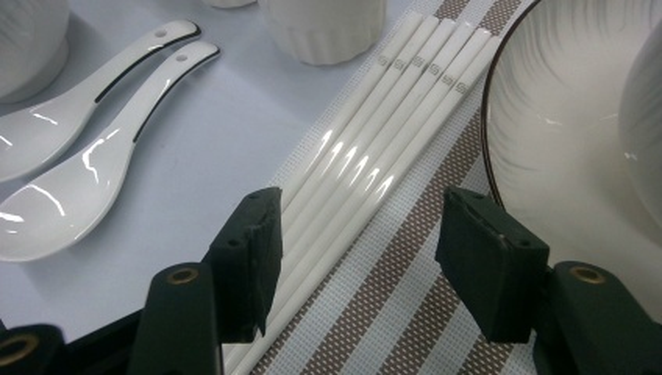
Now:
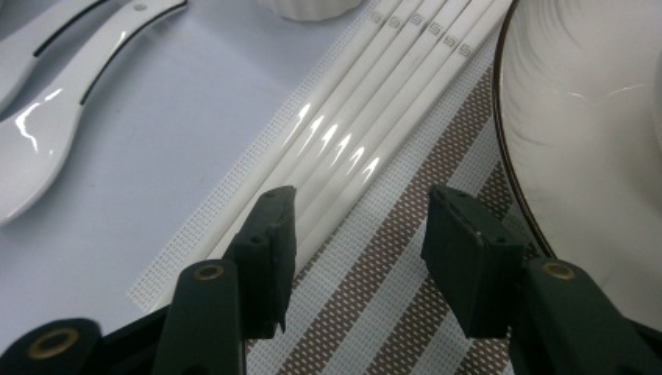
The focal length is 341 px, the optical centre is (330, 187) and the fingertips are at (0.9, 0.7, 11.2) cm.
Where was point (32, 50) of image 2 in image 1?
[94, 97]
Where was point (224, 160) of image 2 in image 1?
[255, 183]
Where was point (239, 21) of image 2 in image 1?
[265, 65]
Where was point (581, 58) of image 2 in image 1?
[563, 92]
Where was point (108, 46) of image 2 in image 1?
[156, 91]
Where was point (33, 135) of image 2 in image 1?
[95, 168]
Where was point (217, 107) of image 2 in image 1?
[248, 139]
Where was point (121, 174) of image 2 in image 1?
[166, 200]
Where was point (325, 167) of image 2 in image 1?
[346, 185]
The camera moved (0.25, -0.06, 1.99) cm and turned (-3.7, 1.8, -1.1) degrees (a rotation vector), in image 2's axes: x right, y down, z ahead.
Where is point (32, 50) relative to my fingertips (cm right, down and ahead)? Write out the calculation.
Same point in image 1: (94, 97)
Lens distortion: small
Without the rotation = (94, 97) rotated by (3.7, -1.8, 1.1) degrees = (75, 66)
Disparity in x = 75 − 32 = 43 px
Pixels from centre = 75 − 330 = -255 px
Depth = (focal length × move right − pixels from centre × move ahead) / disparity = (341 × 0.25 − (-255) × 1.99) / 43 = (85.25 − (-507.45)) / 43 = 592.7 / 43 = 13.8 cm
Right of the camera ≈ -12.2 cm
Down from the camera ≈ -5.6 cm
Offset = (right, down, depth) − fingertips = (-12.2, -5.6, 13.8) − (0.9, 0.7, 11.2) = (-13.1, -6.3, 2.6) cm
Between the fingers? no
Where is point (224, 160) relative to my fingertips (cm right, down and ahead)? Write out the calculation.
Same point in image 1: (255, 183)
Lens distortion: small
Without the rotation = (255, 183) rotated by (3.7, -1.8, 1.1) degrees = (244, 159)
Disparity in x = 244 − 224 = 20 px
Pixels from centre = 244 − 330 = -86 px
Depth = (focal length × move right − pixels from centre × move ahead) / disparity = (341 × 0.25 − (-86) × 1.99) / 20 = (85.25 − (-171.14)) / 20 = 256.39 / 20 = 12.8 cm
Right of the camera = (x − centre x) × depth / focal length = (224 − 330) × 12.8 / 341 = -4.0 cm
Down from the camera = (y − centre y) × depth / focal length = (160 − 187) × 12.8 / 341 = -1.0 cm
Offset = (right, down, depth) − fingertips = (-4.0, -1.0, 12.8) − (0.9, 0.7, 11.2) = (-4.9, -1.7, 1.6) cm
Between the fingers? no
